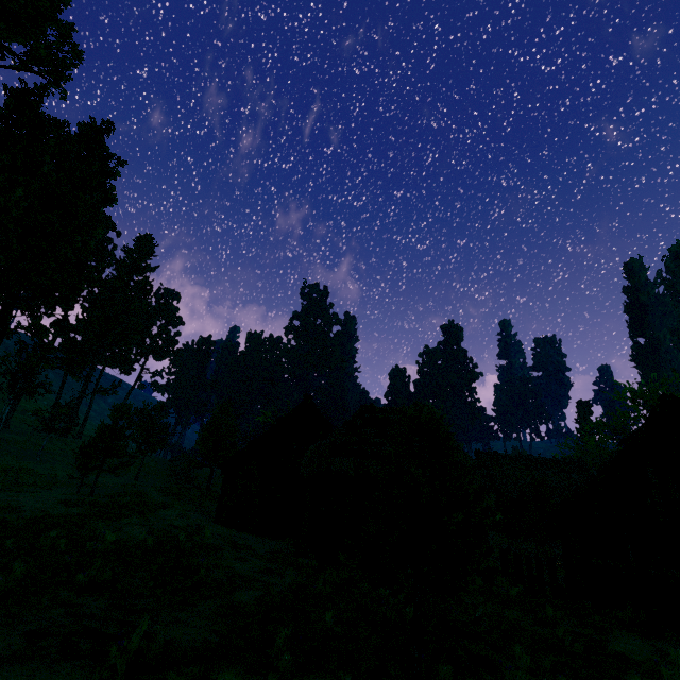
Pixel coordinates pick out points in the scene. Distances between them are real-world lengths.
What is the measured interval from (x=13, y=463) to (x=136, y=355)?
24594mm

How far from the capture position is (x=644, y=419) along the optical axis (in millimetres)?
33688

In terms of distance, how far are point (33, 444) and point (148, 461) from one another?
1387 cm

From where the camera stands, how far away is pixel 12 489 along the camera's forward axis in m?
22.1

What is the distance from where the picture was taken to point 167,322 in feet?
222

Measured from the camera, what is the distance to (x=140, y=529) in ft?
37.9

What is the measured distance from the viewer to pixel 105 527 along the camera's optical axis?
36.9ft

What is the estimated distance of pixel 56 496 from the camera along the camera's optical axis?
1647 cm

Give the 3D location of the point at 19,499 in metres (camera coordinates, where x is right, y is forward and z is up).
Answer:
(-13.83, 14.68, -6.90)

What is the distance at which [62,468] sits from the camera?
3294cm

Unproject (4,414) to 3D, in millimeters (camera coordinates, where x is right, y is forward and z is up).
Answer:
(-36110, 36625, -8069)

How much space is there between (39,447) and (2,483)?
14.5 m

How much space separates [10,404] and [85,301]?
53.7 feet

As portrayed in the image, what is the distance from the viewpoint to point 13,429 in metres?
40.1

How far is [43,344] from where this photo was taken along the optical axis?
31.4 metres

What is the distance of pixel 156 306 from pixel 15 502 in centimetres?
5648

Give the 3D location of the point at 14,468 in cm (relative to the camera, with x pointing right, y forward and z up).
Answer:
(-2592, 2706, -1019)
